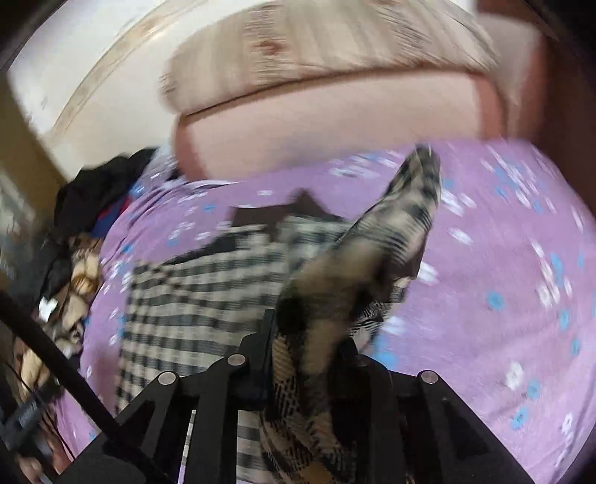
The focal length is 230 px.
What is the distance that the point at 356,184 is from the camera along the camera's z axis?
0.339m

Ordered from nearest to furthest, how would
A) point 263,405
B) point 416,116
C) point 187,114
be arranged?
point 263,405
point 416,116
point 187,114

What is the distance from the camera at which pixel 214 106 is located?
0.374m

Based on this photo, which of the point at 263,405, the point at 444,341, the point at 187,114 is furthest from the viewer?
the point at 187,114

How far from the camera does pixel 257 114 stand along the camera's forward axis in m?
0.373

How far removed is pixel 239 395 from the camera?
0.213 ft

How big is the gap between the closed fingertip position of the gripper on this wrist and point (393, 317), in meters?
0.130

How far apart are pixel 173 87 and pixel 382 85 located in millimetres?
404

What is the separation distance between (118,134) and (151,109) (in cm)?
22.5

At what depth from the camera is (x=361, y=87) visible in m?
0.311

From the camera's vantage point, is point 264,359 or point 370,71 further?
point 370,71

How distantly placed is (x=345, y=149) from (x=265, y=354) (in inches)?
16.15

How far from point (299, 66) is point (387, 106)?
6.68 inches

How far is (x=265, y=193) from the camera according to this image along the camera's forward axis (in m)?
0.400

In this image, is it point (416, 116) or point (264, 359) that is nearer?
point (264, 359)

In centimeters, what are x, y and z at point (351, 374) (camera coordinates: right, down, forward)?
(2.1, 4.3, 7.4)

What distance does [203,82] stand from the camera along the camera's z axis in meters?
0.320

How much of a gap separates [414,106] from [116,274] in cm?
69.6

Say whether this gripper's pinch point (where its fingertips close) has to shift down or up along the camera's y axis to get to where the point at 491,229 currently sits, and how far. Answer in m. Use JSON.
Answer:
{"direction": "up", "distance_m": 0.071}

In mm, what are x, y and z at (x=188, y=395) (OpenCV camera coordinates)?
(-36, 47, 61)

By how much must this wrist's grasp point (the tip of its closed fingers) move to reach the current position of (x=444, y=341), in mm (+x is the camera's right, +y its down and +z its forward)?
(144, 46, 47)

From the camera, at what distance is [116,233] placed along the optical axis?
1.476ft

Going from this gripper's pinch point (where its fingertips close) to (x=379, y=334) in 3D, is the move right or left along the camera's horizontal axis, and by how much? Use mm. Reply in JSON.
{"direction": "right", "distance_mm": 82}

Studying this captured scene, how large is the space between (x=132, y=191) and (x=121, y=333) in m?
0.456

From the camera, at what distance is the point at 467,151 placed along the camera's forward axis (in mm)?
306

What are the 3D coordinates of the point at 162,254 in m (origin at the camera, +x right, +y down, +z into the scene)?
(-0.251, -0.003, 0.388)

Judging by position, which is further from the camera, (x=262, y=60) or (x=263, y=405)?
(x=262, y=60)
